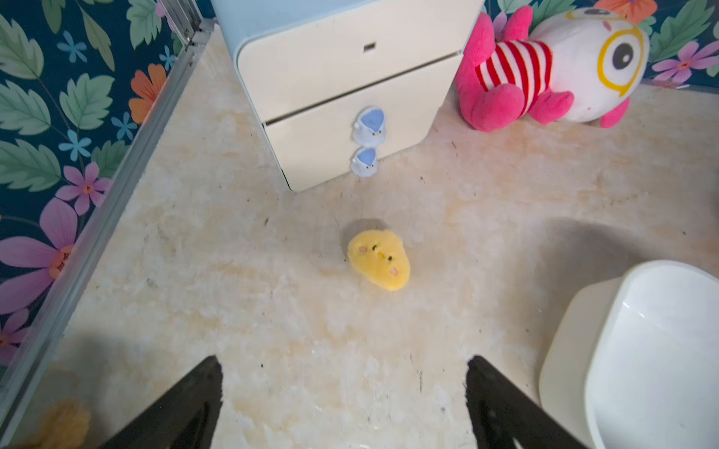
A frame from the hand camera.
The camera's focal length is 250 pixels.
The estimated depth of the point at (156, 309) from the camera is 249 millimetres.
Between the point at (441, 164) and the point at (227, 37), the one closer to the camera is the point at (227, 37).
The real-world distance between the point at (382, 30) and the point at (156, 309) is approximately 303 millimetres.
